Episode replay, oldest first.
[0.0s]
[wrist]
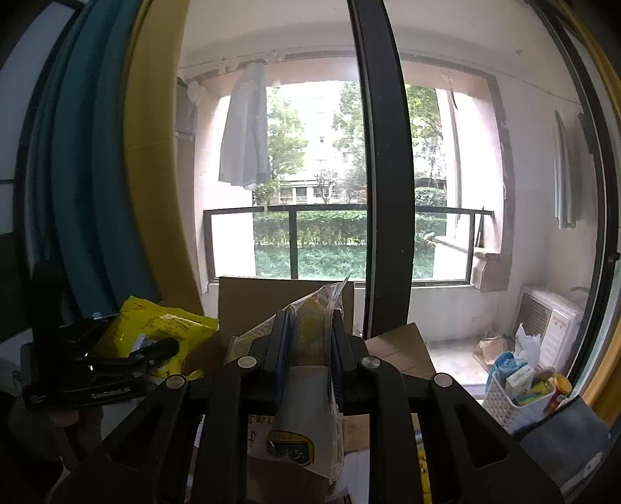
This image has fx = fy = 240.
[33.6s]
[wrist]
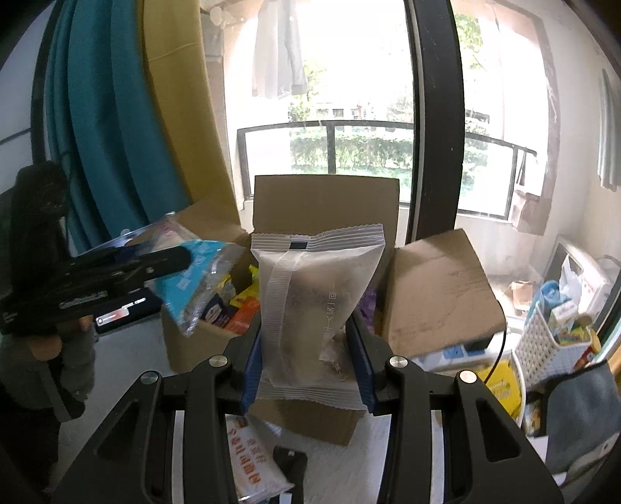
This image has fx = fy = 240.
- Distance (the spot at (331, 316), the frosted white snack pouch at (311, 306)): 1 cm
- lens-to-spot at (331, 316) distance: 10 cm
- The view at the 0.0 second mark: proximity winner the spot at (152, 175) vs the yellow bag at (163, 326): the yellow bag at (163, 326)
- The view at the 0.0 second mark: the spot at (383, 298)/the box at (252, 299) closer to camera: the spot at (383, 298)
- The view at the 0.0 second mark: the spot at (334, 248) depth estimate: 178 cm
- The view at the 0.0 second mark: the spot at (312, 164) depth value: 161 cm
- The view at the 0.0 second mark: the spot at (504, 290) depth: 150 cm
